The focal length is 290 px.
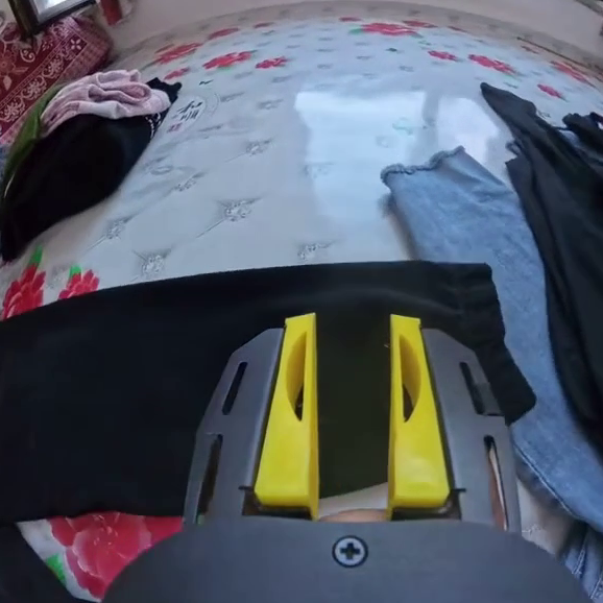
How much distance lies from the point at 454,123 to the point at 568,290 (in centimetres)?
35.9

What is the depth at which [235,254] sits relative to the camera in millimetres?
330

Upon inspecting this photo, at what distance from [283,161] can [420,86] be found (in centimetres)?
39.4

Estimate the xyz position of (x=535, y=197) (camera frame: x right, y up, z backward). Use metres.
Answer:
(0.320, 0.154, -0.310)

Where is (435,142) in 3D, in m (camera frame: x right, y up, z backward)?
(0.205, 0.257, -0.395)

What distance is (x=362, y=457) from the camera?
204mm

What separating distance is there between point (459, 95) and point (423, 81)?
8.9 centimetres

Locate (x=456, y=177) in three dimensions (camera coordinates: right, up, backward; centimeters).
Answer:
(20.4, 17.2, -34.0)

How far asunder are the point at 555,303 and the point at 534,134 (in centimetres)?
33.9

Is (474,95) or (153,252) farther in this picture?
(474,95)

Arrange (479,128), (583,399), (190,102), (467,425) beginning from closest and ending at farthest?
1. (467,425)
2. (583,399)
3. (479,128)
4. (190,102)

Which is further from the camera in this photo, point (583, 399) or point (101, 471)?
point (101, 471)

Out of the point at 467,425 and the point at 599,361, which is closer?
the point at 467,425

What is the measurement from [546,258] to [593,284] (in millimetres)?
65

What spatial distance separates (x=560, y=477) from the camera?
0.510ft

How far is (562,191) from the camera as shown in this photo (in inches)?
11.69

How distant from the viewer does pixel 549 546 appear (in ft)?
0.455

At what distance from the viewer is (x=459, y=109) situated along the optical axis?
1.467 feet

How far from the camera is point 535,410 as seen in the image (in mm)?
199

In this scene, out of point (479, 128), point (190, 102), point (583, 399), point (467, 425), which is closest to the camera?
point (467, 425)

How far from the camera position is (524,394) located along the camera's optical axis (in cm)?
19.6

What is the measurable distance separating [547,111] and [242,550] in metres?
0.897

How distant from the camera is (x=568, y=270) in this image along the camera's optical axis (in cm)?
24.3
